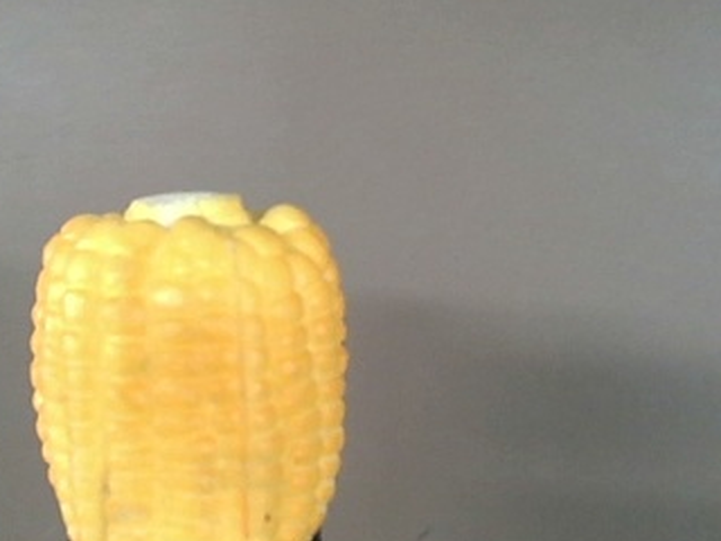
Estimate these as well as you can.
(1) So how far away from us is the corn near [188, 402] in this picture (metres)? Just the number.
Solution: 0.119
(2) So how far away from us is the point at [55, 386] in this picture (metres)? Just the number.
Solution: 0.124
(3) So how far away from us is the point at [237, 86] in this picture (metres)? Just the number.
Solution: 0.326
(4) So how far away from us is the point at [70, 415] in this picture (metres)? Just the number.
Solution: 0.123
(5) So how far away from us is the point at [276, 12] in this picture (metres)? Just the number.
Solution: 0.324
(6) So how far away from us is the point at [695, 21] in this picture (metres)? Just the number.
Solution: 0.332
